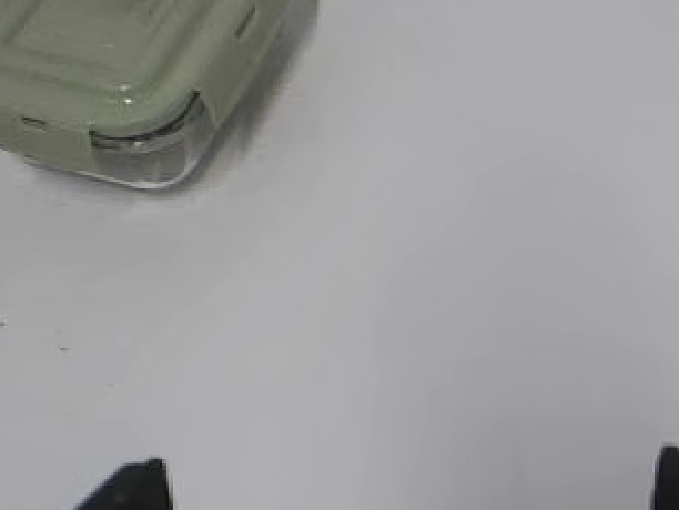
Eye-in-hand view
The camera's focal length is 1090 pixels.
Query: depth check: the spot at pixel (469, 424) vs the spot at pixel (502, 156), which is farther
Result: Seen from the camera, of the spot at pixel (469, 424) and the spot at pixel (502, 156) the further one is the spot at pixel (502, 156).
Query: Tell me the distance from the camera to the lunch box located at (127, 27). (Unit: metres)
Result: From the viewpoint of this photo, the lunch box located at (127, 27) is 0.429 m away.
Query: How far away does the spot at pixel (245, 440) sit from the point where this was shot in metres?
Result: Measured from the camera, the spot at pixel (245, 440) is 0.381 m away.
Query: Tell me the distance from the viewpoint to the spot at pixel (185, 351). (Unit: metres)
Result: From the lens, the spot at pixel (185, 351) is about 0.406 m away.
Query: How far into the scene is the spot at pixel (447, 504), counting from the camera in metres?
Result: The photo places the spot at pixel (447, 504) at a depth of 0.358 m.
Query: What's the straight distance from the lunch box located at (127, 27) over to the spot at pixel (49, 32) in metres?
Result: The distance from the lunch box located at (127, 27) to the spot at pixel (49, 32) is 0.030 m.
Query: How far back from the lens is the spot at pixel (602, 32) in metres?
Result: Along the camera's viewing axis, the spot at pixel (602, 32) is 0.489 m out.
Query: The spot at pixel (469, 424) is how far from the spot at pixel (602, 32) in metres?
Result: The spot at pixel (602, 32) and the spot at pixel (469, 424) sit about 0.209 m from each other.
